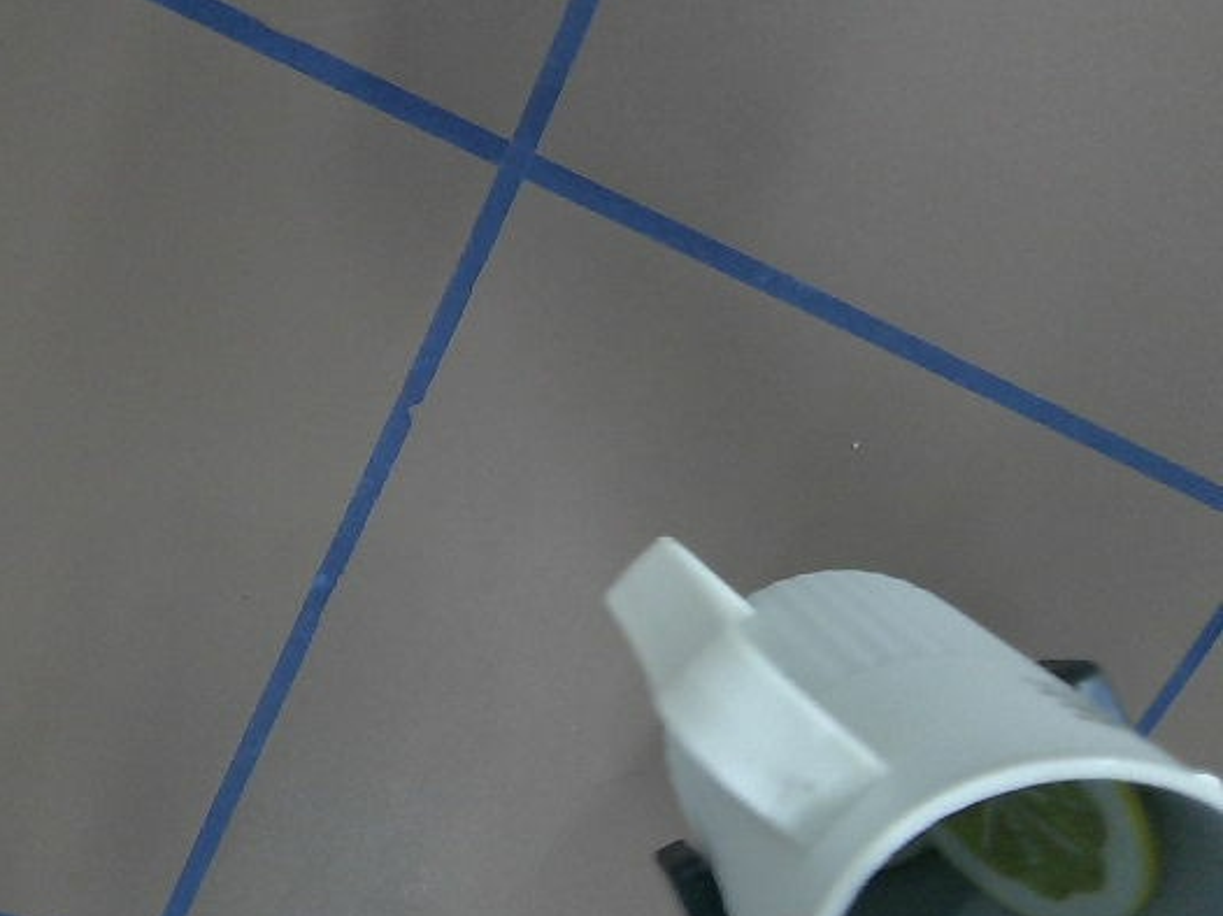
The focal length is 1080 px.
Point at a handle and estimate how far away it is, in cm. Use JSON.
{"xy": [728, 707], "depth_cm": 17.4}
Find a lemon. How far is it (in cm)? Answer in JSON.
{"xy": [1066, 854], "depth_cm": 20.7}
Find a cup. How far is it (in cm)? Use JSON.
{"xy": [838, 707], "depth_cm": 17.9}
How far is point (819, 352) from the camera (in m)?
0.44
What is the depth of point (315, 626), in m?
0.45
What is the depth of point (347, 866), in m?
0.50
